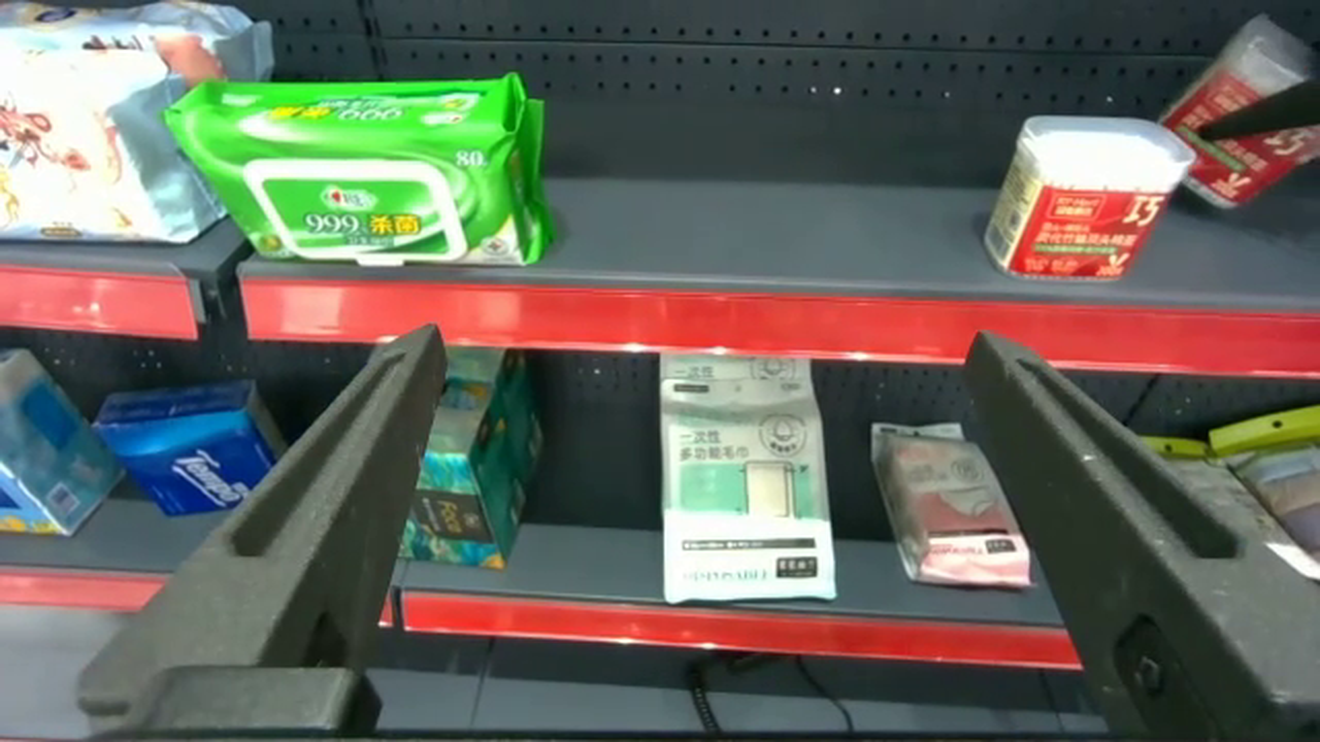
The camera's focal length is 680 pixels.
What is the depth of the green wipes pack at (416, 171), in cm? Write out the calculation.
True size: about 18.5 cm
Opposite edges: (208, 177), (538, 168)
Size in the image = sqrt((538 - 208)^2 + (177 - 168)^2) = 330 px
Depth = focal length * true size / size in the image = 680 * 18.5 / 330 = 38.1 cm
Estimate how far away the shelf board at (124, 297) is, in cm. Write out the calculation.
True size: about 6.0 cm
Opposite edges: (119, 243), (128, 333)
Size in the image = sqrt((128 - 119)^2 + (333 - 243)^2) = 90 px
Depth = focal length * true size / size in the image = 680 * 6.0 / 90 = 45.3 cm
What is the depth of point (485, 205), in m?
0.386
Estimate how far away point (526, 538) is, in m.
0.758
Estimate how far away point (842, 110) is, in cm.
62.8
